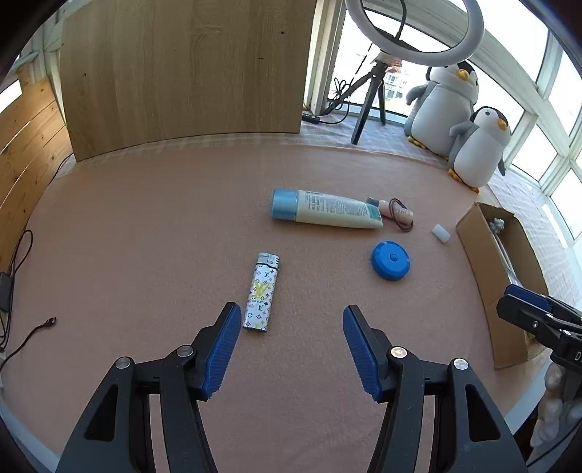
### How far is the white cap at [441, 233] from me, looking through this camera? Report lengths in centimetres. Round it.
Estimated at 29 cm.

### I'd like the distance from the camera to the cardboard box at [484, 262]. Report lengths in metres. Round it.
Its depth is about 0.24 m.

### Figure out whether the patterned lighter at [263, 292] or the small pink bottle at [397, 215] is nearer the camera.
It's the patterned lighter.

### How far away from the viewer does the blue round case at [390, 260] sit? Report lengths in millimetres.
I'd say 246 mm.

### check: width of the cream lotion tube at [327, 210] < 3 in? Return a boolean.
True

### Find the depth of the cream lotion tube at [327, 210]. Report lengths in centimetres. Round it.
I'd say 26 cm.

